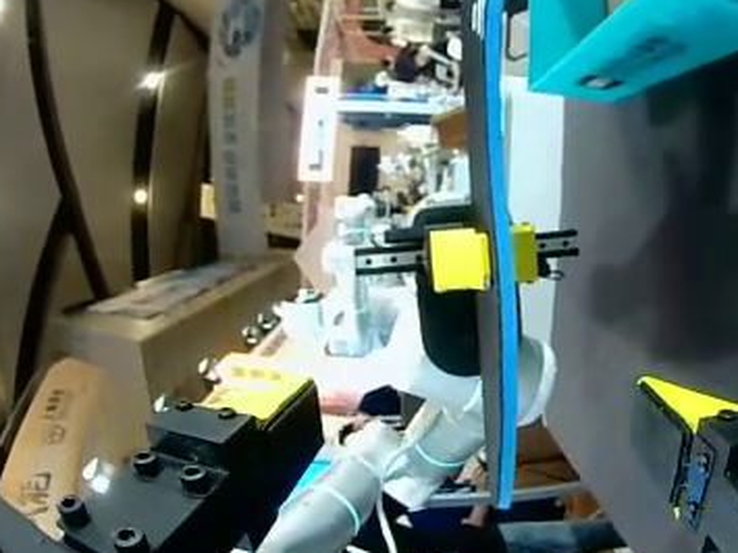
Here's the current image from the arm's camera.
Is distance camera to the surface at (531,464) smaller than 80 centimetres? Yes or no?
no

Is distance camera to the surface at (183,13) smaller than 390 centimetres? Yes or no?
no

Is distance camera to the surface at (179,150) smaller than 1200 centimetres? Yes or no?
yes

Is distance camera to the surface at (408,109) smaller than 190 centimetres? Yes or no?
no

Is distance camera to the surface at (350,154) smaller than 1000 centimetres? Yes or no?
yes

Is distance camera to the surface at (258,159) smaller than 1200 centimetres? Yes or no?
yes

I want to know how far the surface at (167,240) is from the camera. (Unit: centimeters) No need to be exact. Spell it out.
six hundred fifty-two centimetres

